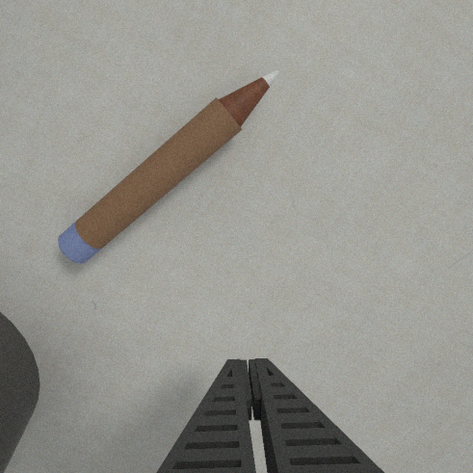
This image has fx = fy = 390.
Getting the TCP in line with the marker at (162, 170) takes 1.2 inches to the left and 2.5 inches up.
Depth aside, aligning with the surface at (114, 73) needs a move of 2.0 inches to the left and 3.9 inches up.
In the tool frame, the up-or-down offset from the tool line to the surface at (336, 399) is 2.6 inches down.
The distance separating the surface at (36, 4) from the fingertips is 6.1 inches.
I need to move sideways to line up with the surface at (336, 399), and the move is 2.2 inches to the right.
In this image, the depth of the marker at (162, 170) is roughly 6.0 inches.
